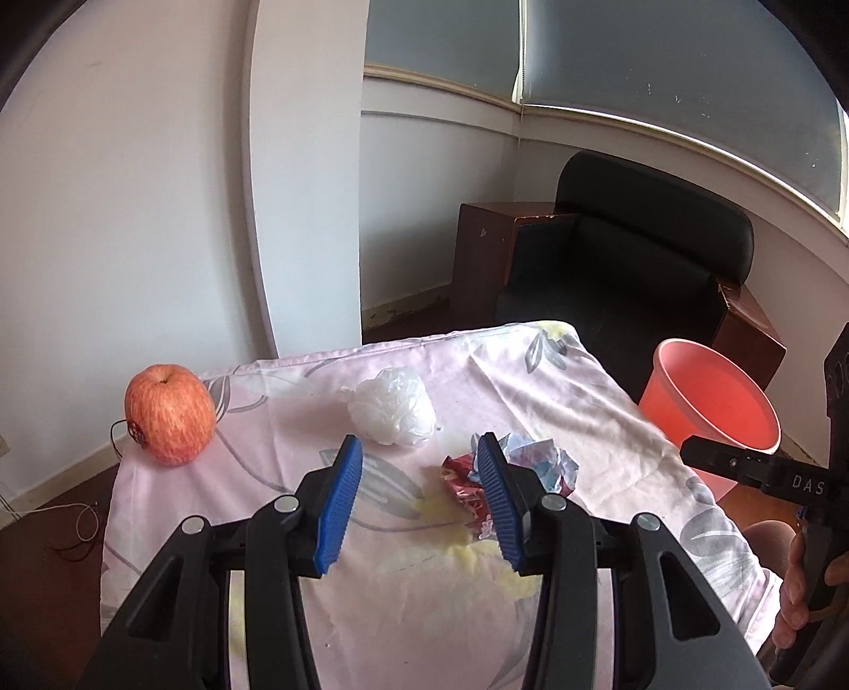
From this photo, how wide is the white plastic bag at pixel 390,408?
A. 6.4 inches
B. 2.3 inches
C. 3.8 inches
B
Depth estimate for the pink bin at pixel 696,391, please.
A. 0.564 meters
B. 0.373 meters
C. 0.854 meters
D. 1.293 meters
B
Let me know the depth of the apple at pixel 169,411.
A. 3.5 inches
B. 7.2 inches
B
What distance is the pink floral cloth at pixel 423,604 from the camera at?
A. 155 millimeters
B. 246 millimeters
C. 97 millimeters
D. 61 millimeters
A
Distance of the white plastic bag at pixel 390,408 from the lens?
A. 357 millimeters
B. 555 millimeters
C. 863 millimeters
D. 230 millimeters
D
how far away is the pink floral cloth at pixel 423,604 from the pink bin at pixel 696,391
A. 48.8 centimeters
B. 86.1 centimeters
A
